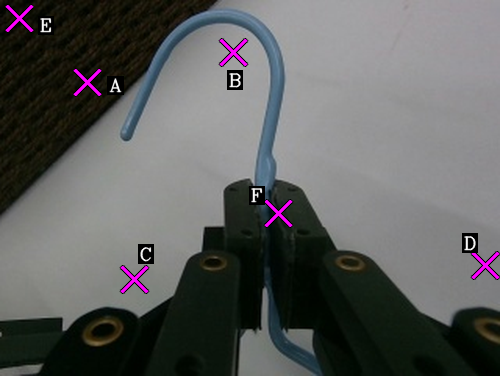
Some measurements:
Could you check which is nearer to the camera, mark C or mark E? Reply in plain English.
Mark C is closest.

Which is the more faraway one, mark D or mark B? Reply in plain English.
Mark B.

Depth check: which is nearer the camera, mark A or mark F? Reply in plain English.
Mark F, by the look of it.

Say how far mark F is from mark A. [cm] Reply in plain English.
They're about 23.2 cm apart.

